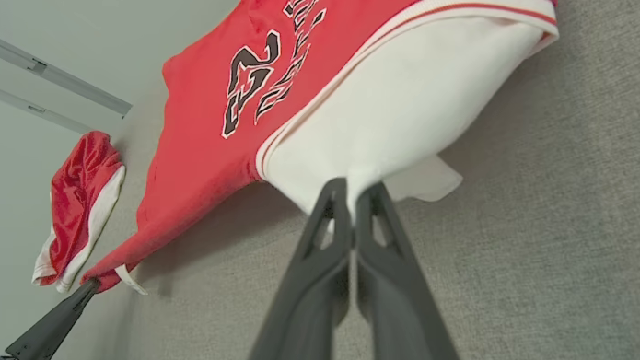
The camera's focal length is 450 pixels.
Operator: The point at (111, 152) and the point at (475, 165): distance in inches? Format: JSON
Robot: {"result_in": 21.7}
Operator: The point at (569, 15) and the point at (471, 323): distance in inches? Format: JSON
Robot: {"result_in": 4.9}
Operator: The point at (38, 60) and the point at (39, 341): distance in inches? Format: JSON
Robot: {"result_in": 36.8}
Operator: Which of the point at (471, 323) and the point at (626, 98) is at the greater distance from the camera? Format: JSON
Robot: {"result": "point at (471, 323)"}
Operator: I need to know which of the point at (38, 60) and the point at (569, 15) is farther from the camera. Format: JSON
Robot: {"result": "point at (38, 60)"}
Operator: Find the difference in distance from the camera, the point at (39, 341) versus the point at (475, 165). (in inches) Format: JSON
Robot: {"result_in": 7.6}
